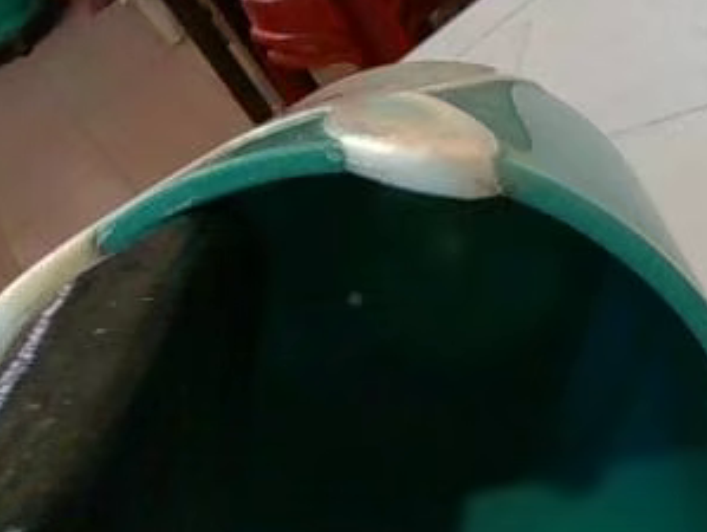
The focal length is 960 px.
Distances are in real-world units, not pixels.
[request] What's the straight distance from point column 537, row 414 over to point column 637, row 244?
[reply] 72 millimeters or so.
[request] Let me know the depth of point column 537, row 414.
[reply] It's roughly 145 millimeters from the lens.
[request] How far does point column 195, row 176 sit from point column 691, row 69?
[reply] Somewhere around 264 millimeters.
